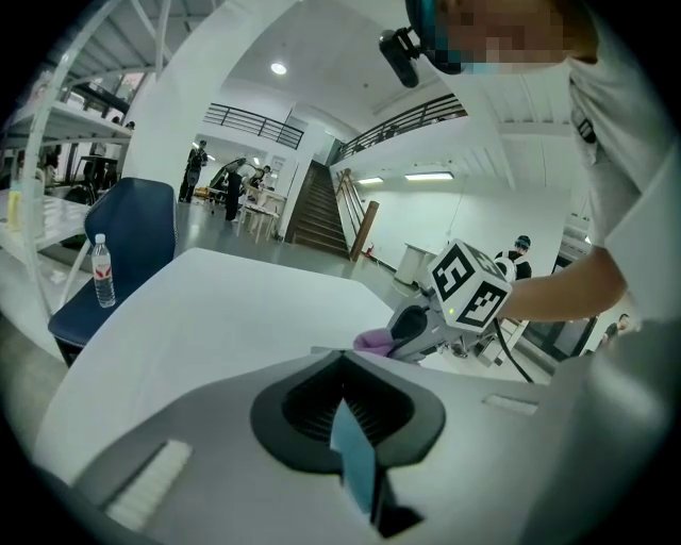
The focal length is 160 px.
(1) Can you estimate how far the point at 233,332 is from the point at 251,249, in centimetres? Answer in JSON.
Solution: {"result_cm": 191.3}
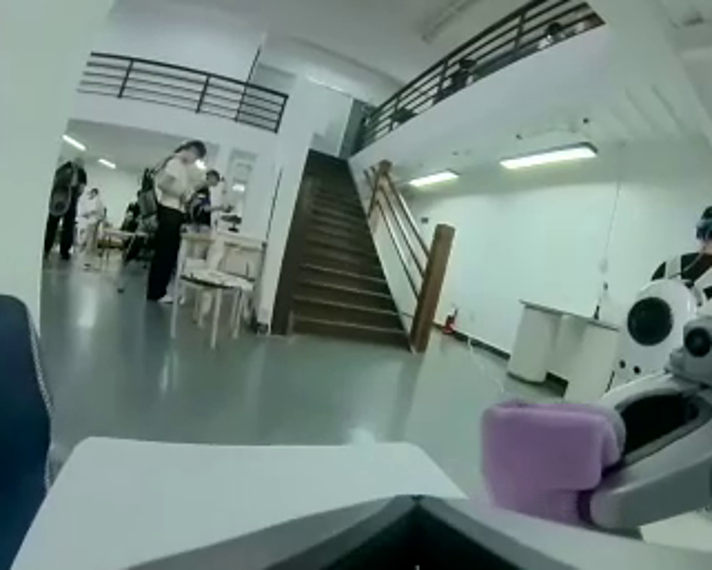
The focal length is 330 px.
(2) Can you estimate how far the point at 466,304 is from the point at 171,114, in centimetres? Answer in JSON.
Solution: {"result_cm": 552.6}
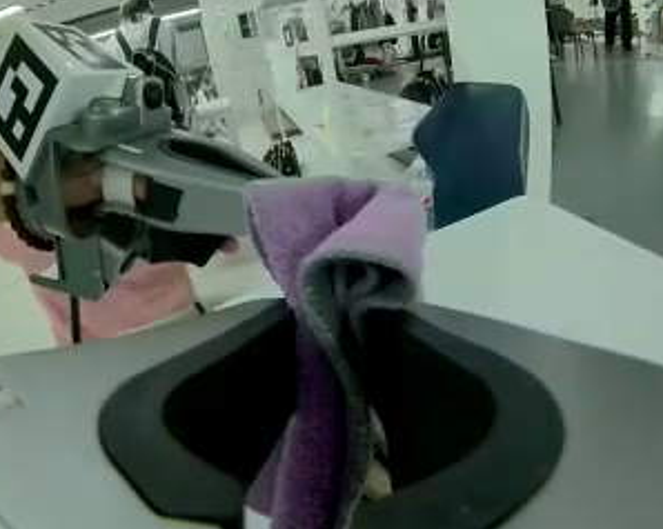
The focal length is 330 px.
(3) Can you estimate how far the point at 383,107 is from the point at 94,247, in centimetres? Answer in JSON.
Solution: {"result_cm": 162.9}
